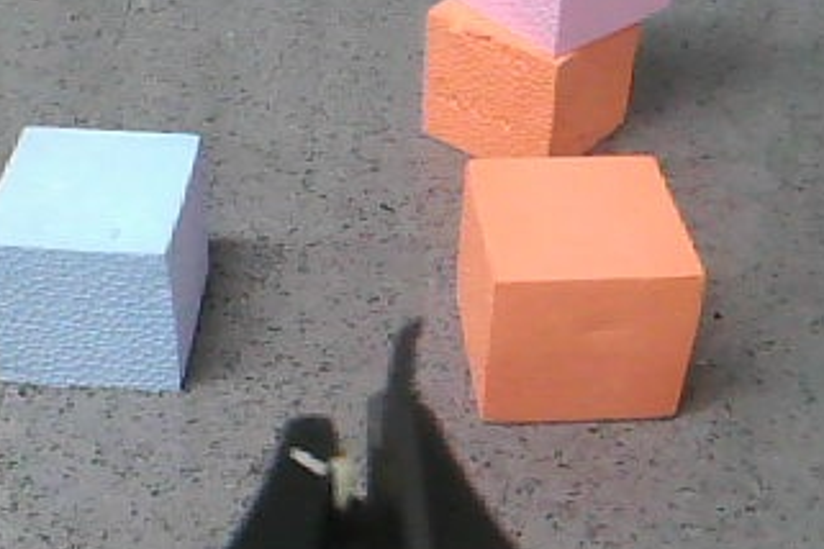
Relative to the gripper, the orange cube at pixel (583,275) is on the right.
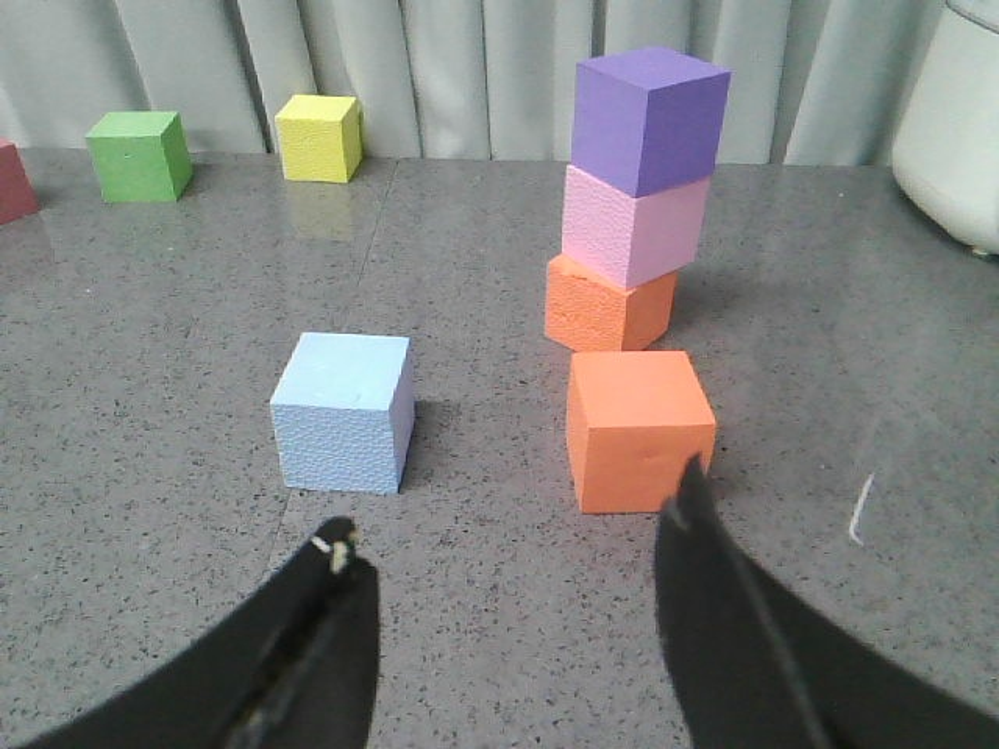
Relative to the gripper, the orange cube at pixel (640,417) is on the right.
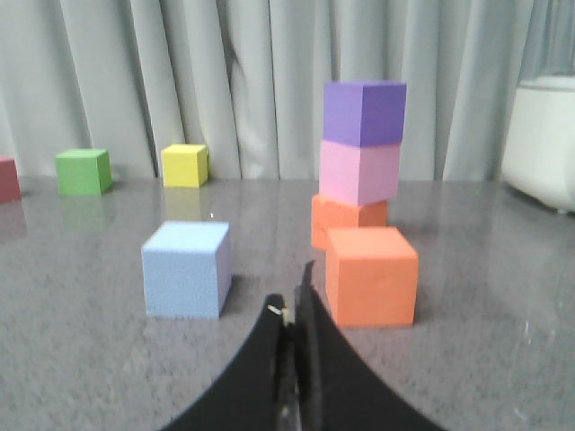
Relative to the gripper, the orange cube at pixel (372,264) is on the right.
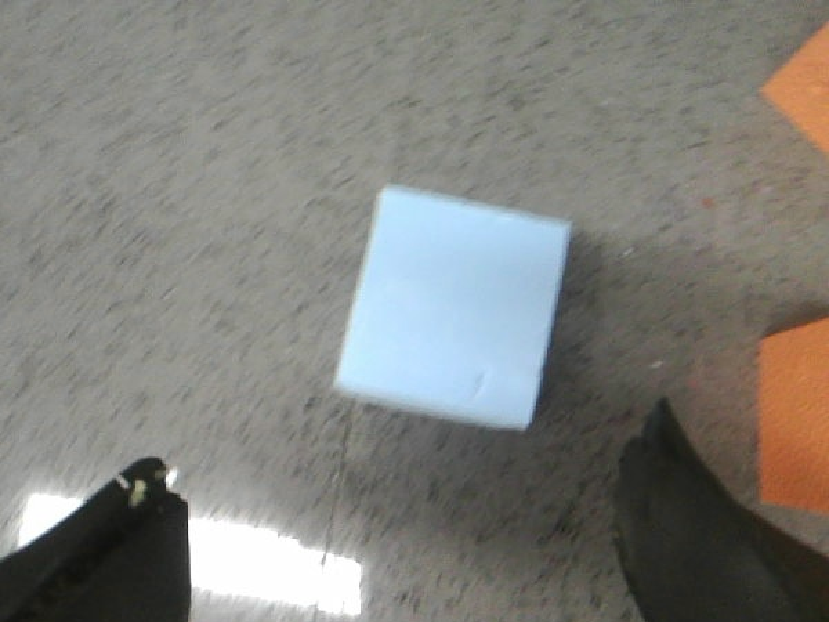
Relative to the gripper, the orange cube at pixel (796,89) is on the right.
